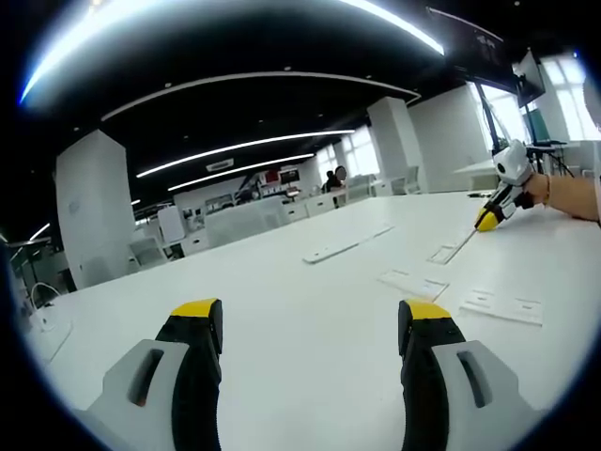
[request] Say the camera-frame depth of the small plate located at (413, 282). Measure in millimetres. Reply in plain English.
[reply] The estimated depth of the small plate located at (413, 282) from the camera is 252 mm.
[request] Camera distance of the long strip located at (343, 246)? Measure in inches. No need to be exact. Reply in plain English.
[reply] From the lens, the long strip located at (343, 246) is about 20 in away.
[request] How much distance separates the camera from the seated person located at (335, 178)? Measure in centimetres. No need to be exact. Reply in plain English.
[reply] The camera sees the seated person located at (335, 178) at a depth of 378 cm.
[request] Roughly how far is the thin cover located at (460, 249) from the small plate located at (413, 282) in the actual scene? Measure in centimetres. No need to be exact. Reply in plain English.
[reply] The actual distance between the thin cover located at (460, 249) and the small plate located at (413, 282) is close to 14 cm.
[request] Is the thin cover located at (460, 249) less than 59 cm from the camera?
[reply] Yes.
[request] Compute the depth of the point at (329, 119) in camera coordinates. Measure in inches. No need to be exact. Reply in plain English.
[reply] In this image, the depth of the point at (329, 119) is roughly 170 in.
